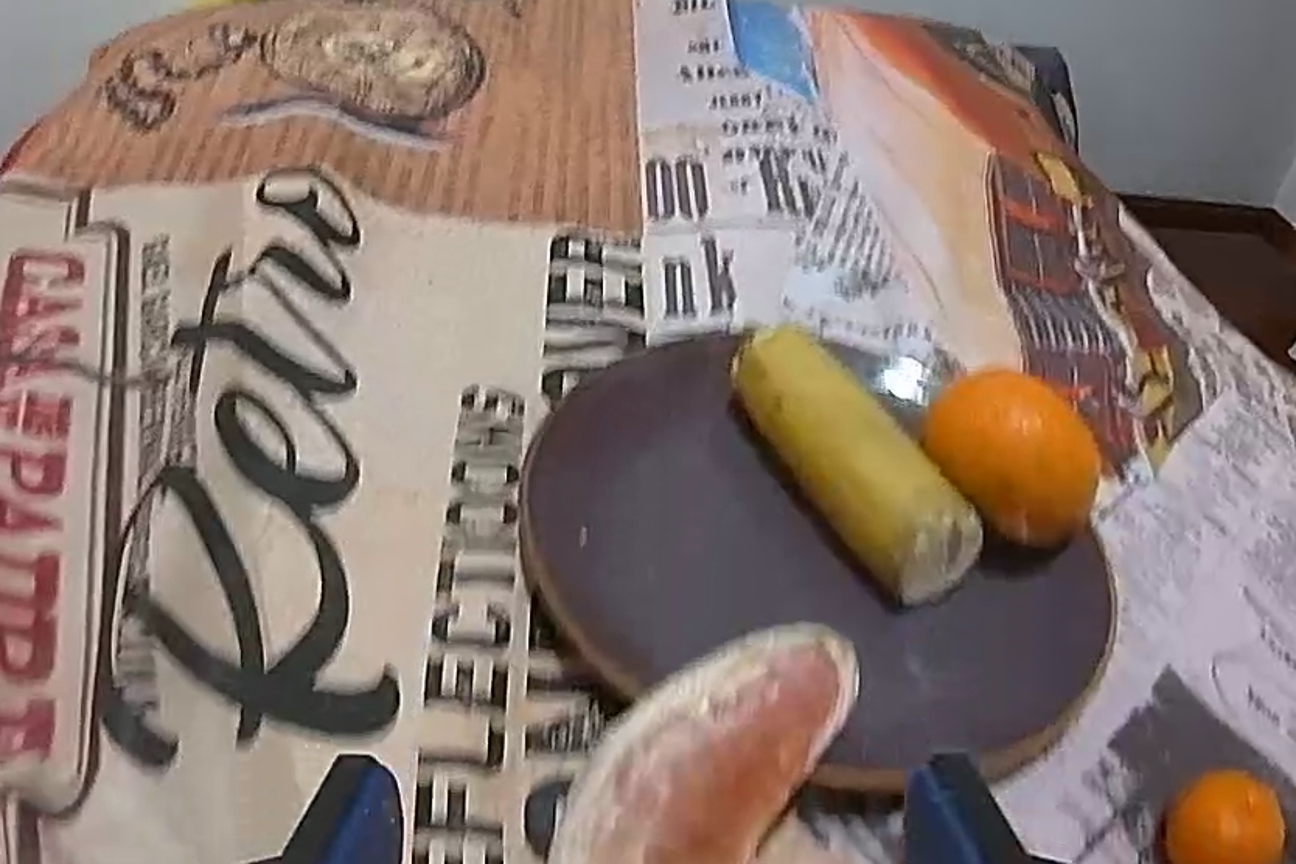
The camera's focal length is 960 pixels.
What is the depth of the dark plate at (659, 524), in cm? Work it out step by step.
Real size ≈ 18.2 cm
Opposite edges: (536, 437), (1060, 730)
Size in pixels = √((1060 − 536)² + (730 − 437)²) = 600 px
Distance from the camera = focal length × real size ÷ size in pixels = 960 × 18.2 ÷ 600 = 29.1 cm
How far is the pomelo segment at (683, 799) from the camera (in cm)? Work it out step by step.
Real size ≈ 4.3 cm
Opposite edges: (594, 756), (762, 837)
Size in pixels = √((762 − 594)² + (837 − 756)²) = 187 px
Distance from the camera = focal length × real size ÷ size in pixels = 960 × 4.3 ÷ 187 = 22.1 cm
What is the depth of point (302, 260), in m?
0.36
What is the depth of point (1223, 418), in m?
0.39
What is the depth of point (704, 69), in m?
0.53
